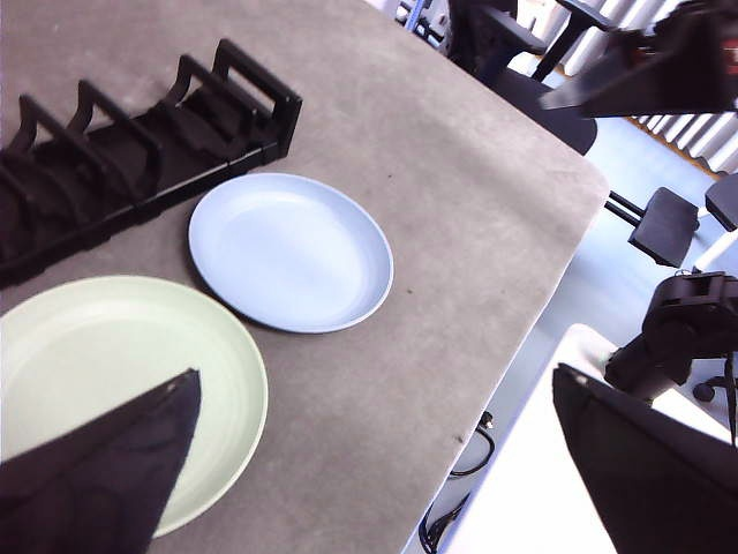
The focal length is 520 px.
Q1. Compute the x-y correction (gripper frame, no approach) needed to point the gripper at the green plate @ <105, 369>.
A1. Left by 20.3 cm; down by 13.0 cm.

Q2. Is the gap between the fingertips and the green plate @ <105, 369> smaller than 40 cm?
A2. Yes.

